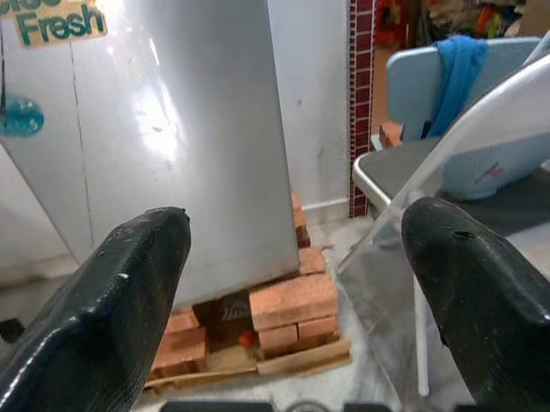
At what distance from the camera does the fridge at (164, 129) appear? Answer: Somewhere near 57.4cm.
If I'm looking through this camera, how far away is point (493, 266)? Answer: 6.6cm from the camera.
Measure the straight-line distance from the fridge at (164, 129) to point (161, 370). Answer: Just about 62.3cm.
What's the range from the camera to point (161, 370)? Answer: It's about 87.3cm away.
